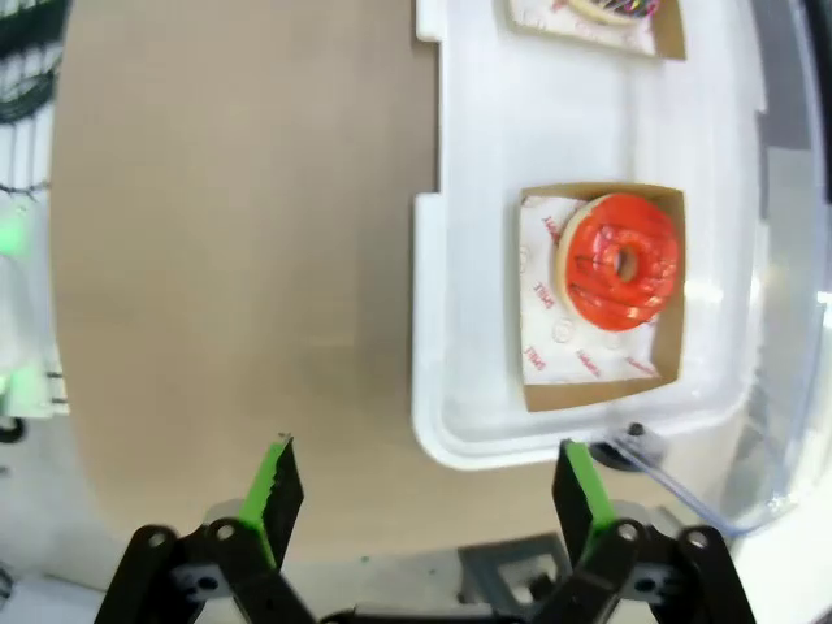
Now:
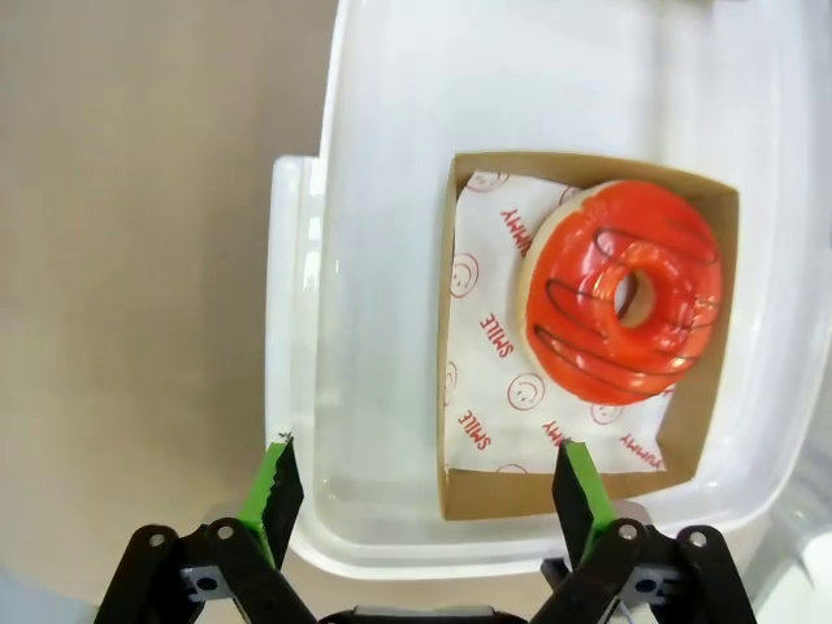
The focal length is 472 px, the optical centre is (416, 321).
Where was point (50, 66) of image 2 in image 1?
[205, 121]
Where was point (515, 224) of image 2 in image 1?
[550, 225]
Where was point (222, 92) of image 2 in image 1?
[359, 148]
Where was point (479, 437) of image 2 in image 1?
[537, 362]
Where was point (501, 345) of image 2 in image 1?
[546, 301]
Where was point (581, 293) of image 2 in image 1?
[595, 262]
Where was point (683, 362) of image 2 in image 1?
[659, 299]
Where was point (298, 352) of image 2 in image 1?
[433, 313]
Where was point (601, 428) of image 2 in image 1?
[612, 353]
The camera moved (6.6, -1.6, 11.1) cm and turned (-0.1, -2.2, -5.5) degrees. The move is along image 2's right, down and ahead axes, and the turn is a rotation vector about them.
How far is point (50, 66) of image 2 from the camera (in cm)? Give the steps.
Same point in image 1: (205, 121)
Lens distortion: too large to triangulate
Depth ≈ 15.1 cm
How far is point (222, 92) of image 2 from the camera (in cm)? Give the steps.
Same point in image 1: (359, 148)
Lens distortion: too large to triangulate
Depth ≈ 16.8 cm
